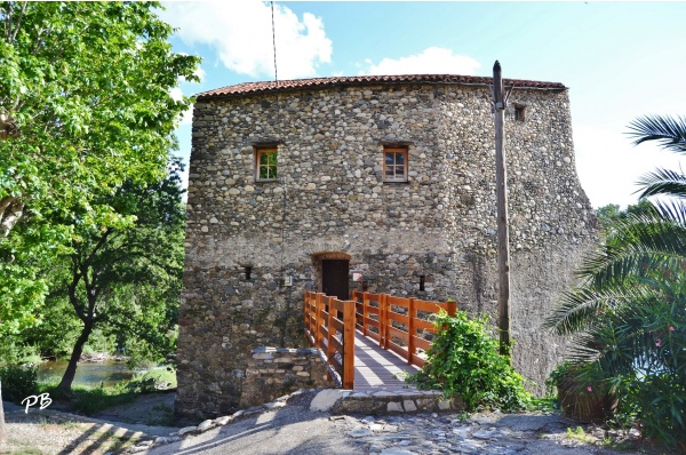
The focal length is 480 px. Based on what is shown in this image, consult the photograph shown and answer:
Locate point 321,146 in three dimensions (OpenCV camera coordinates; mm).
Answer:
(-497, -1893, 11203)

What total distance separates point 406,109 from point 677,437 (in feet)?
28.5

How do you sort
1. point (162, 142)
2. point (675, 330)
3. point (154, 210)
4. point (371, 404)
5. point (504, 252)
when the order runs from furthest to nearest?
point (154, 210) → point (162, 142) → point (504, 252) → point (371, 404) → point (675, 330)

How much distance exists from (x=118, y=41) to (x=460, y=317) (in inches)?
280

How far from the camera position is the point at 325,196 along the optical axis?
436 inches

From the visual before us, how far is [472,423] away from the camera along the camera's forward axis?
15.5 ft

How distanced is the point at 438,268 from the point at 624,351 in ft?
21.7

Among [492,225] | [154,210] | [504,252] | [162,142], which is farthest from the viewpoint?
[154,210]

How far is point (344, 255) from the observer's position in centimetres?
1104

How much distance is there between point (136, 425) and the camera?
430 inches

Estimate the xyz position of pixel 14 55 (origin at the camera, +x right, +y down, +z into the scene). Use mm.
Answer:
(-4215, -2207, 6117)

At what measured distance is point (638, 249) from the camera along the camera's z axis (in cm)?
536

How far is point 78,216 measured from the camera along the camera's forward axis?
8453 millimetres

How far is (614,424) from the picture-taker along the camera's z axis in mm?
4410

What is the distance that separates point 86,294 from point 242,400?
12534mm

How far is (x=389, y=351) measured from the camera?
7746 millimetres

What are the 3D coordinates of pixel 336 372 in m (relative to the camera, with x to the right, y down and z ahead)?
(-0.08, 1.85, 6.10)

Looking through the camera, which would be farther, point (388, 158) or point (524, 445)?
point (388, 158)

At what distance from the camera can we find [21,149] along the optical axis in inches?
272

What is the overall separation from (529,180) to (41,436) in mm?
11630

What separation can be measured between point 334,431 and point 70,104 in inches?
222

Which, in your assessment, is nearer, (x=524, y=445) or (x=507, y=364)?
(x=524, y=445)

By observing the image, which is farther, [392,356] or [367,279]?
[367,279]
